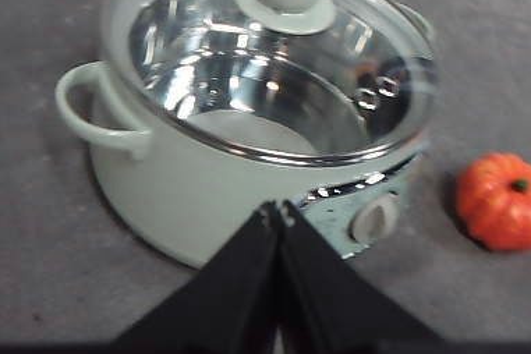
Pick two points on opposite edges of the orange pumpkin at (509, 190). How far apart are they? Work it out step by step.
Physical size ~ 7.6 cm
Edge pixels: (509, 154), (509, 248)
Size in pixels = 248 - 154 = 94 px
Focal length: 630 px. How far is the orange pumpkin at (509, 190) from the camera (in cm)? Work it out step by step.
Depth = focal length * physical size / size in pixels = 630 * 7.6 / 94 = 50.9 cm
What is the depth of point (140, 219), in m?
0.42
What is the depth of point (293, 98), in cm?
55.0
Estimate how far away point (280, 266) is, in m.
0.11
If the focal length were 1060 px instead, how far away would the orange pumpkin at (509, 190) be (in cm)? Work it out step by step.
Depth = focal length * physical size / size in pixels = 1060 * 7.6 / 94 = 85.7 cm
